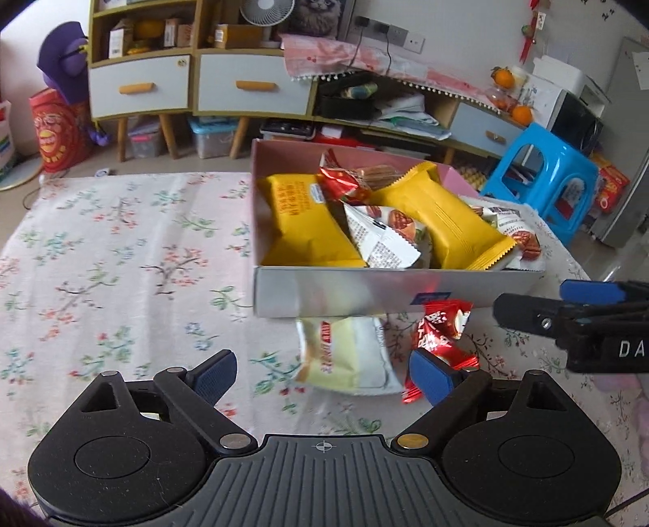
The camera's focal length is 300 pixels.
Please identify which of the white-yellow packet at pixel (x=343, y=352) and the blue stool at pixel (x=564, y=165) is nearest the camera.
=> white-yellow packet
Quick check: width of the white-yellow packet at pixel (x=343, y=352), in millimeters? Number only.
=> 50
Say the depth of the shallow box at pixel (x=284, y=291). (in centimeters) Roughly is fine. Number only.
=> 18
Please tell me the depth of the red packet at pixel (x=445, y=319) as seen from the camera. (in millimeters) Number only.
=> 181
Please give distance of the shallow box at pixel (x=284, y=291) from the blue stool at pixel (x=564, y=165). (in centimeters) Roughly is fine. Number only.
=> 108
